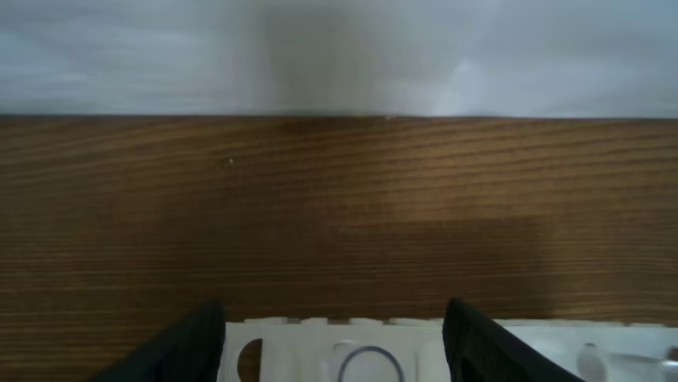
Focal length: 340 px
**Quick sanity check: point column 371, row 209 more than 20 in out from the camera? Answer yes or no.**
No.

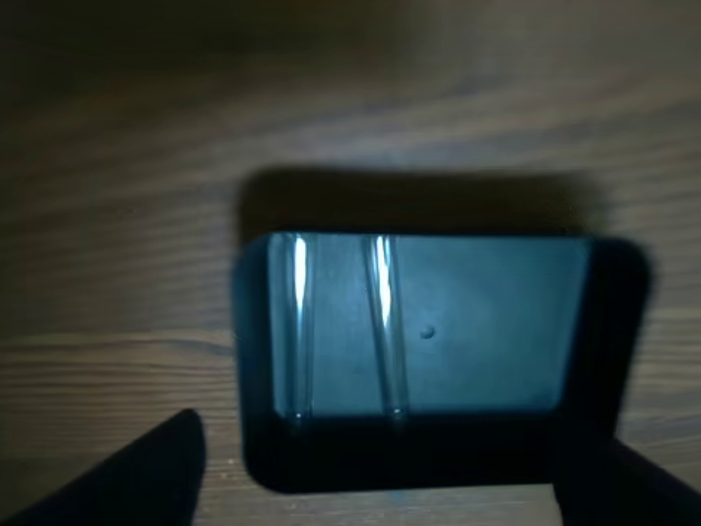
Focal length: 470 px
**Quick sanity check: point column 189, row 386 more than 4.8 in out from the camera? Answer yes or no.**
Yes.

